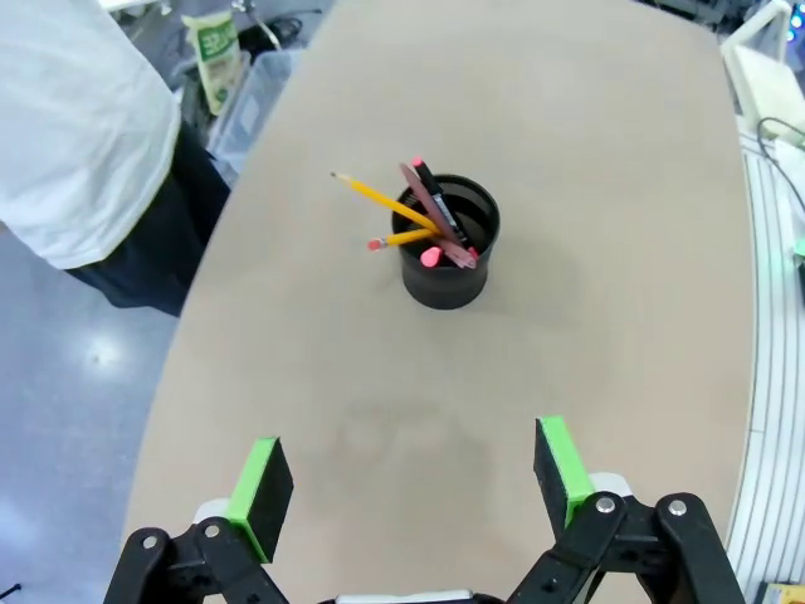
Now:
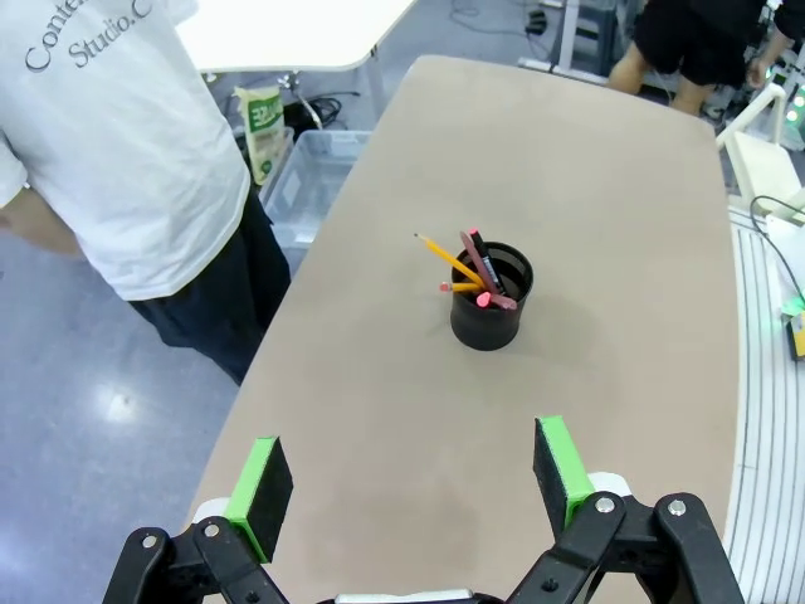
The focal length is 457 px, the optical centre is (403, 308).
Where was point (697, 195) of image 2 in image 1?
[701, 113]
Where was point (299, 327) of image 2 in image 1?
[225, 291]
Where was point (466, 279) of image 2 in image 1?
[412, 226]
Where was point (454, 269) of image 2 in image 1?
[396, 215]
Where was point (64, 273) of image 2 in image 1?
hidden
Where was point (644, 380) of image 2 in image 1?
[642, 341]
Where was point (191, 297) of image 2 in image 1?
[127, 257]
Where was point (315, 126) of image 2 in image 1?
[273, 48]
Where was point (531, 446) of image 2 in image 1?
[504, 427]
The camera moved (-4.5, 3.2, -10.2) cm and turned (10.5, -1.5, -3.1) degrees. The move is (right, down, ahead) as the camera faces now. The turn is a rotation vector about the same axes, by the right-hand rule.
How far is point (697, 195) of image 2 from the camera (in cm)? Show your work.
In image 1: (701, 113)
Lens distortion: too large to triangulate
Estimated depth ~ 60.5 cm
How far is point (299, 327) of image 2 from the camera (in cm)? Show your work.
In image 1: (225, 291)
Lens distortion: too large to triangulate
Estimated depth ~ 55.0 cm
